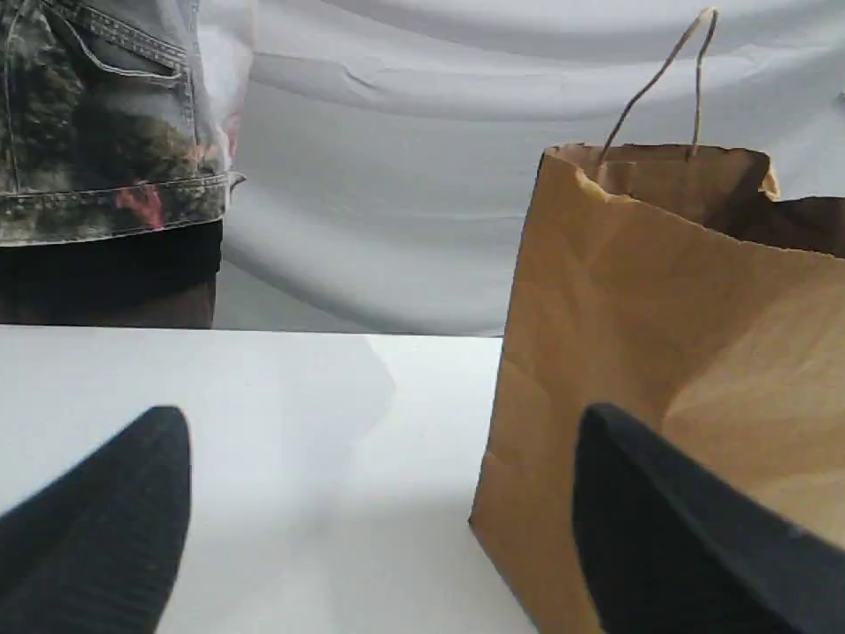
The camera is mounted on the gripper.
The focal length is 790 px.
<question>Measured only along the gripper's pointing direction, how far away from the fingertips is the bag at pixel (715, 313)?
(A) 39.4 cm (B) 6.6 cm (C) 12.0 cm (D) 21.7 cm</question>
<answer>D</answer>
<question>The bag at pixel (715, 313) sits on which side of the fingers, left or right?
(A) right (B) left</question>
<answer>A</answer>
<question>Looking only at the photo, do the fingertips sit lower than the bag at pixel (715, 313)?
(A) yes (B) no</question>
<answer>A</answer>
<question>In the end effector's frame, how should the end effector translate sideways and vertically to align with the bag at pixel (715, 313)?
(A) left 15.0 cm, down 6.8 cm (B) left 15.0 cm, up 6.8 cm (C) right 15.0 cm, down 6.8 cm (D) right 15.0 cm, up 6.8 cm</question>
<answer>C</answer>
